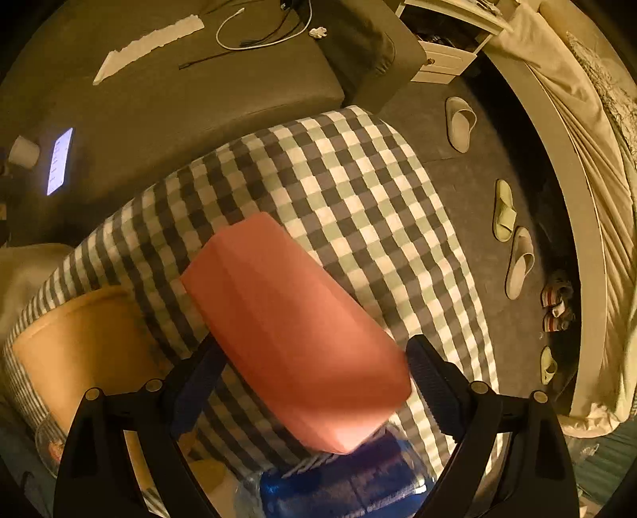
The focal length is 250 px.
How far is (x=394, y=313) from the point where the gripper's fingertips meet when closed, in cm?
4.7

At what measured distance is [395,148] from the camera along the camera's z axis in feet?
0.482

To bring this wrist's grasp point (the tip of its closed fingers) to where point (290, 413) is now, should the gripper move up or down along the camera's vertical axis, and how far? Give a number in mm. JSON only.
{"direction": "down", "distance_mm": 19}

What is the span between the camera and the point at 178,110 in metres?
0.324

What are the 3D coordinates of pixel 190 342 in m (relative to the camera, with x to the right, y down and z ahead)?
(-0.075, 0.044, 0.125)

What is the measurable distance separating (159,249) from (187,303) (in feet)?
0.120

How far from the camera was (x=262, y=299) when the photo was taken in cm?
8.7

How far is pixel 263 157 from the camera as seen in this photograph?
0.436 ft

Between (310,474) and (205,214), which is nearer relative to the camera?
(310,474)

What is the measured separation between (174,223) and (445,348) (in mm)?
188

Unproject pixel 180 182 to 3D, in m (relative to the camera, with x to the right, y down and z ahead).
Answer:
(-0.084, -0.052, 0.126)

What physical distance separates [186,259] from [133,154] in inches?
15.04

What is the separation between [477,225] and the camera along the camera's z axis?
0.720 metres

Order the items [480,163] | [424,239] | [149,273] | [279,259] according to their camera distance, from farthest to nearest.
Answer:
[480,163]
[424,239]
[149,273]
[279,259]

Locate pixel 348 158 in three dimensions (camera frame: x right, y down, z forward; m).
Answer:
(0.018, -0.067, 0.141)

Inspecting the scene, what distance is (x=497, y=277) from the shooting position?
729mm

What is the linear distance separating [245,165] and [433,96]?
978mm

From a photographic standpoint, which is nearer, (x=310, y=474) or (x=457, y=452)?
(x=457, y=452)

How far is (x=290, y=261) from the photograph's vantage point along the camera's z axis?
94 mm

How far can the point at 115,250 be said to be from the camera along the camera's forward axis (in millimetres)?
118

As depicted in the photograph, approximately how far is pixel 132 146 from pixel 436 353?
0.520 meters

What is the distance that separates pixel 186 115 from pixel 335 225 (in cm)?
39.3

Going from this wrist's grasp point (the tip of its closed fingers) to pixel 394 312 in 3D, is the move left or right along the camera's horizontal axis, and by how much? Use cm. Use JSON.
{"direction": "right", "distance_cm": 4.4}

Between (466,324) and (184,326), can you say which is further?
(466,324)

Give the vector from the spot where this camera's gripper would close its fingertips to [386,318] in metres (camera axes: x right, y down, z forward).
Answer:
(0.039, -0.006, 0.011)

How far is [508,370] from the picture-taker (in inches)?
28.89

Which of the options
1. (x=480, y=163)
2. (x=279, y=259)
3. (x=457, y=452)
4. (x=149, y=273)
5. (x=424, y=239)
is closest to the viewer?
(x=457, y=452)
